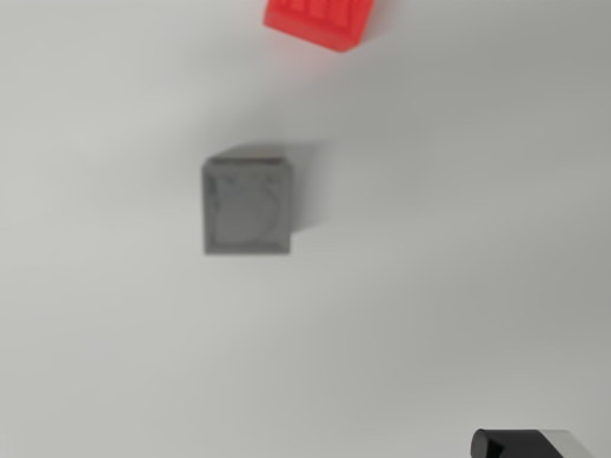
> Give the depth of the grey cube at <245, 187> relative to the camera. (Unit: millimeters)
The grey cube at <245, 187> sits about 355 millimeters away.
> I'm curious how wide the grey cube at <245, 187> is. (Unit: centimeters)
Looks like 5.2 centimeters.
